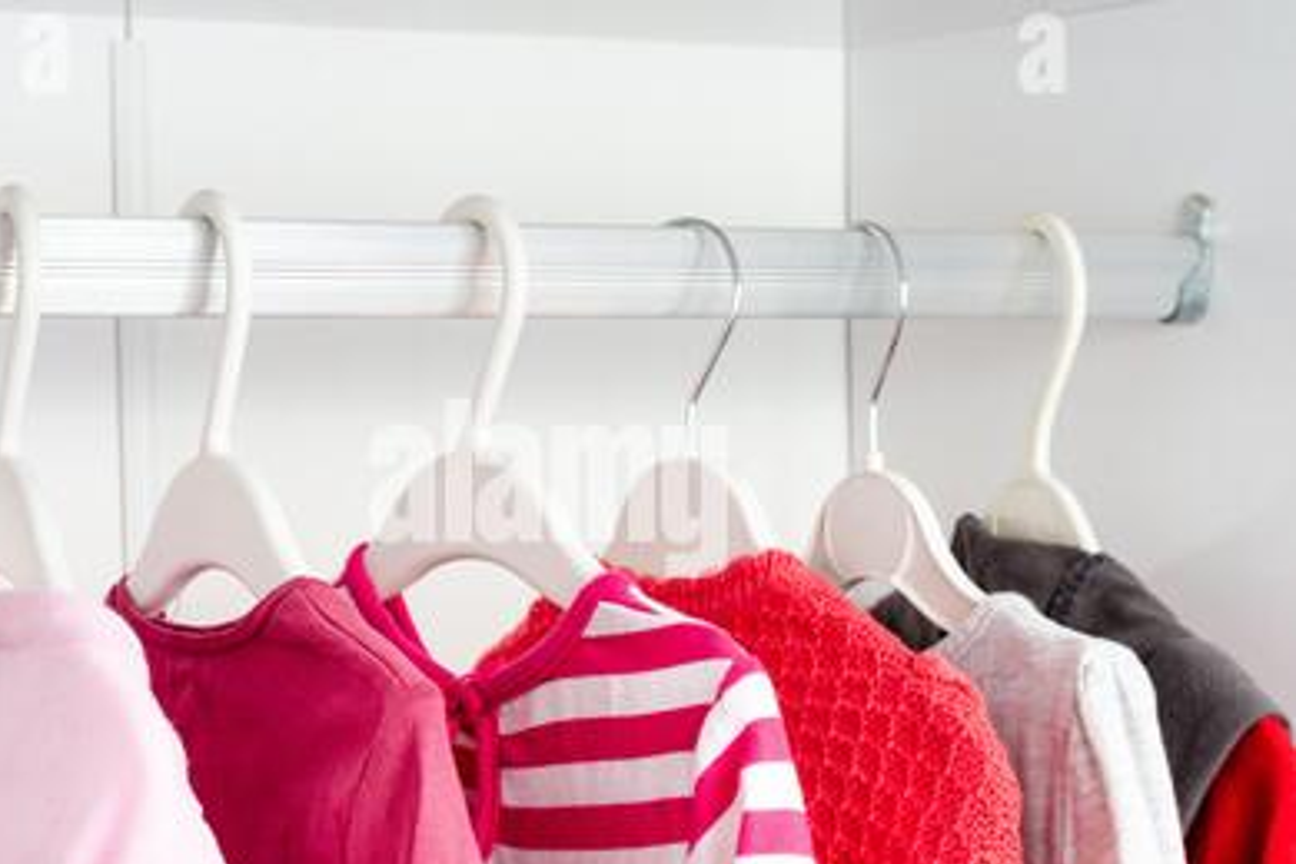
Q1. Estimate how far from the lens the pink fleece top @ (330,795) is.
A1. 1.55m.

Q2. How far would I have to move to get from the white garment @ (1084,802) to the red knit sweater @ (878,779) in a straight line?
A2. 0.09m.

